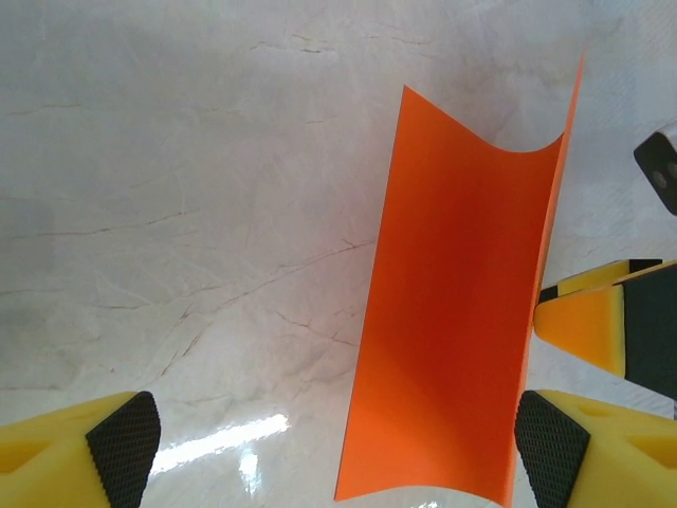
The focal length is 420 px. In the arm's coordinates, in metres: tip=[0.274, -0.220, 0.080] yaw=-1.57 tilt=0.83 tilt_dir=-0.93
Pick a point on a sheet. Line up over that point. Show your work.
Sheet: at (455, 318)
Going straight down, the gripper lands at: (212, 360)
Gap right in the picture ~ 0.128 m
Gap up in the picture ~ 0.002 m
Picture right, in the arm's axes = (cos(yaw), sin(yaw)) = (cos(-1.57), sin(-1.57)) = (0.001, -1.000)
Picture up, in the arm's axes = (-sin(yaw), cos(yaw)) = (1.000, 0.001)
Move = gap right * picture right + gap up * picture up = 0.128 * (0.001, -1.000) + 0.002 * (1.000, 0.001) = (0.002, -0.128) m
Goal = tip + move = (0.274, -0.220) + (0.002, -0.128) = (0.276, -0.348) m
Length of the move = sqrt(0.002**2 + (-0.128)**2) = 0.128 m
Already lined up (within 0.02 m)? 0.128 >= 0.02, so no
